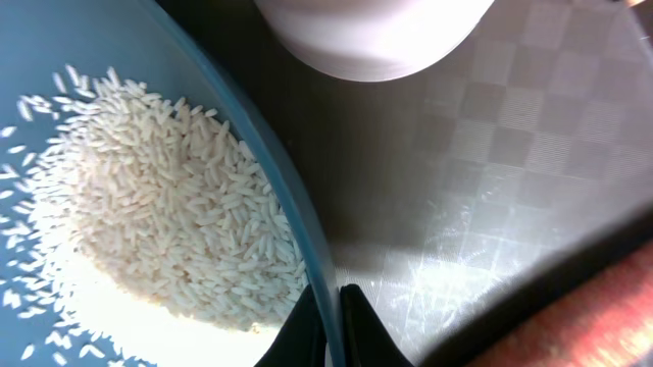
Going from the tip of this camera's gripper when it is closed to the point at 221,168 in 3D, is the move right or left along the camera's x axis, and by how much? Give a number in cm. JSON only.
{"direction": "left", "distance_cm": 3.2}

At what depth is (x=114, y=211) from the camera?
0.361 feet

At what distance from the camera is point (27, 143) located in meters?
0.108

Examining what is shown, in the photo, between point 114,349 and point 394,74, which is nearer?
point 394,74

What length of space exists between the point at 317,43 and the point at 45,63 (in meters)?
0.085

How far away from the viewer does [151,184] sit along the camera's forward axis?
106mm

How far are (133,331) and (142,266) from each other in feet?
0.091

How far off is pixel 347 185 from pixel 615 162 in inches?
3.31

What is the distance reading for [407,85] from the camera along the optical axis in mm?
103

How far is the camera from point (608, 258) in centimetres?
10.9

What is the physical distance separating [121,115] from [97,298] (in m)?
0.067

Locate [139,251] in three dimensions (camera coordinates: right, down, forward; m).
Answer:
(-0.064, 0.023, 0.112)

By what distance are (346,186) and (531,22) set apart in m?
0.073

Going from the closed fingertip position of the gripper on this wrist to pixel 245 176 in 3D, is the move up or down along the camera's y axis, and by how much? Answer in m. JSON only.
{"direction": "up", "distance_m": 0.036}

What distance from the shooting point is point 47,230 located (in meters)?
0.115

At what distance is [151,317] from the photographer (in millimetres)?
117

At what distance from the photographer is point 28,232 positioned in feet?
0.378

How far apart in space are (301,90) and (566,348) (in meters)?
0.112

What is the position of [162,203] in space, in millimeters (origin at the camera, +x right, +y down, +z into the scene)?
(-54, 6, 107)

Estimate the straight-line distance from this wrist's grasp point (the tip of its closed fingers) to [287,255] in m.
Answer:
0.019

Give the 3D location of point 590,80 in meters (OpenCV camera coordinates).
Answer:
(0.078, -0.031, 0.098)

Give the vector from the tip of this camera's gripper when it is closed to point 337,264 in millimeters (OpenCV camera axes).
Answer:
(4, -5, 23)

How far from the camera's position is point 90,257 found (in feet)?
0.378

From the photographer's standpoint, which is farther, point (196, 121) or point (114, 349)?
point (114, 349)
